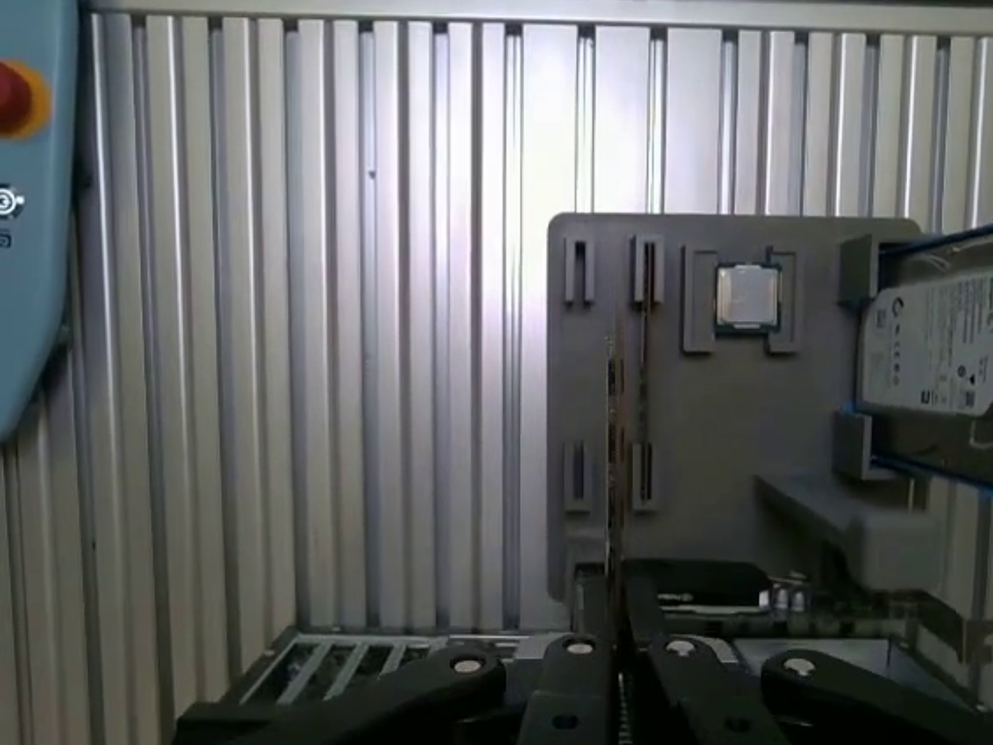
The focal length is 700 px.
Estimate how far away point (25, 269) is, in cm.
34.4
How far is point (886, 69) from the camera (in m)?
0.38
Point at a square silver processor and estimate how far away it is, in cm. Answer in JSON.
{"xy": [747, 292], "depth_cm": 36.8}
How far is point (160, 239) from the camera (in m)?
0.37
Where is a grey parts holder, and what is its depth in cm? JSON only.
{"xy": [735, 415], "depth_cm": 38.5}
